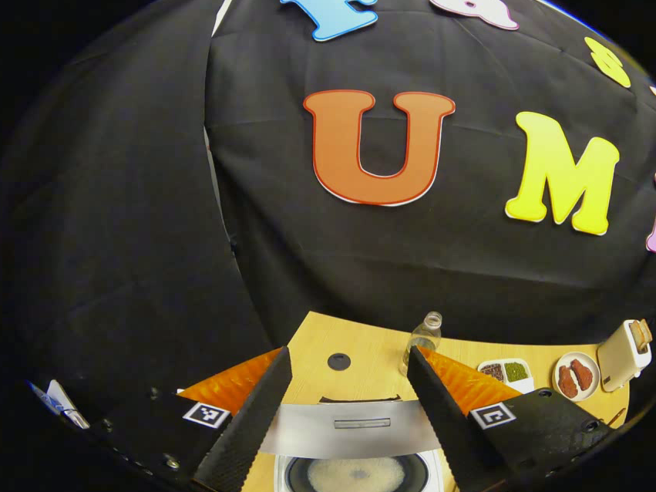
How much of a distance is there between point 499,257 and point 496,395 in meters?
0.500

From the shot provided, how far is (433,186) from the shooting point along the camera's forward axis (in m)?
0.453

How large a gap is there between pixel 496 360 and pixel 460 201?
41.7 cm

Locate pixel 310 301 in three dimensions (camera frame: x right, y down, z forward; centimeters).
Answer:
(-5.2, 17.6, 68.0)

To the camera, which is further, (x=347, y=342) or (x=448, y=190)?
(x=347, y=342)

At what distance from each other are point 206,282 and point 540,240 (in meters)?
0.833

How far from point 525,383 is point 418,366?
0.488m

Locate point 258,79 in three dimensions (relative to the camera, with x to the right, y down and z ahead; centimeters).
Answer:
(-17.8, -43.9, 43.7)

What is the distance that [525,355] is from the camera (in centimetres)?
40.0

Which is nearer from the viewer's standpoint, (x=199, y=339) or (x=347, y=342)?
(x=347, y=342)

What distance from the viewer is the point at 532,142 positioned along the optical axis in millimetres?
325

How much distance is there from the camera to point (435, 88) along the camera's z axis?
35.5 centimetres

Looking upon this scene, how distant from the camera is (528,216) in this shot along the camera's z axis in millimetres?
397

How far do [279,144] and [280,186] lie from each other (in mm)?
111

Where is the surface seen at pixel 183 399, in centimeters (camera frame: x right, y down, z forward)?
(-6.4, 7.1, 7.1)

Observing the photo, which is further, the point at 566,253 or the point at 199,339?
the point at 199,339

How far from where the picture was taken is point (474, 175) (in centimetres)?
41.2

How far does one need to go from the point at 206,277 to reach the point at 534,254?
2.676ft

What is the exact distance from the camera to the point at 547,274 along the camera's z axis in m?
0.423

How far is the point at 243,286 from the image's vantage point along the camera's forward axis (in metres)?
0.695

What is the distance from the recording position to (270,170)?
54.0 cm
